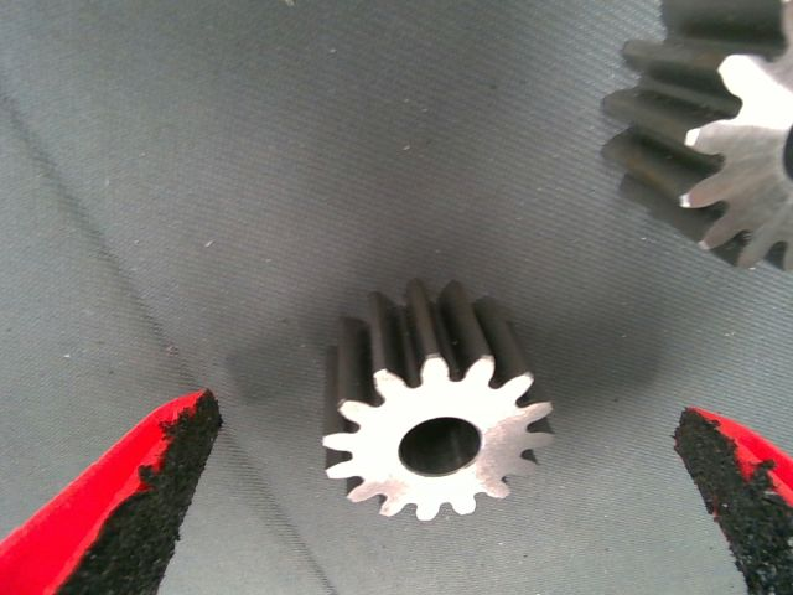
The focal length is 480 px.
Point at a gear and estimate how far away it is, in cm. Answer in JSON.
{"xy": [430, 383], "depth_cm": 7.3}
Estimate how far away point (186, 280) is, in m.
0.091
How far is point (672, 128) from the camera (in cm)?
6.7
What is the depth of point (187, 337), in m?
0.098
